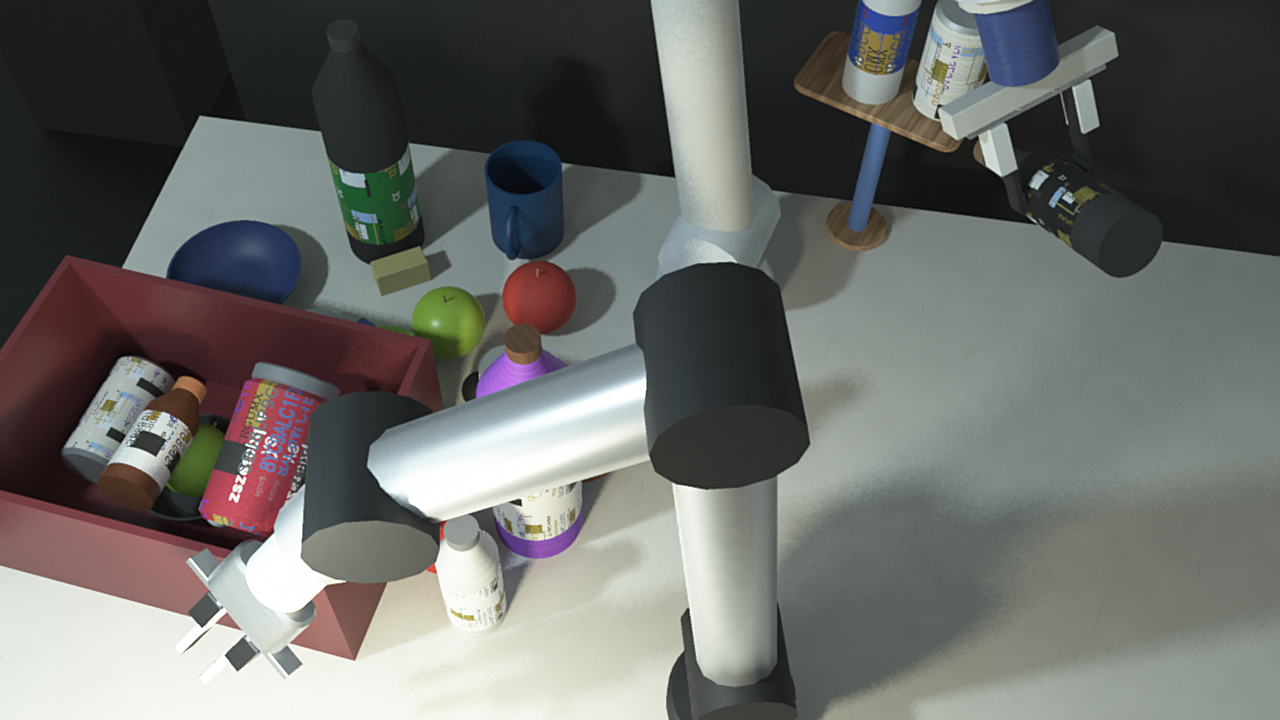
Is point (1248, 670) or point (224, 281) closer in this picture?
point (1248, 670)

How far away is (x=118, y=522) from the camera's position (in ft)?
3.488

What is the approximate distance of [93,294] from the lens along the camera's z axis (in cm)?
126.1

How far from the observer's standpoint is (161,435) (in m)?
1.155

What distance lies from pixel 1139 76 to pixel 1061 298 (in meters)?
0.277

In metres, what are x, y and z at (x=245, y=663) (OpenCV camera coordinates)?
(-0.292, 0.225, 0.924)

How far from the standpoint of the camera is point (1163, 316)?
4.705ft

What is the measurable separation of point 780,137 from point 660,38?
1.717 feet

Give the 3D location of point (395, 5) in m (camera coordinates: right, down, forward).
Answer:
(-0.303, -0.439, 1.545)

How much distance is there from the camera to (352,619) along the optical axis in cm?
113.8

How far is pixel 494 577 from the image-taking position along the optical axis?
1116mm

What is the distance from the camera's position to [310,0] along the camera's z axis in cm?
155.9

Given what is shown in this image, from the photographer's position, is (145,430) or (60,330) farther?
(60,330)

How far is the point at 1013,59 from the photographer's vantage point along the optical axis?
1.019m

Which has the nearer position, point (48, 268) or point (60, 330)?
point (60, 330)

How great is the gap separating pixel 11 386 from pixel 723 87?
725 mm

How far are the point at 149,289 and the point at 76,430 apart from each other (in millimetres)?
160
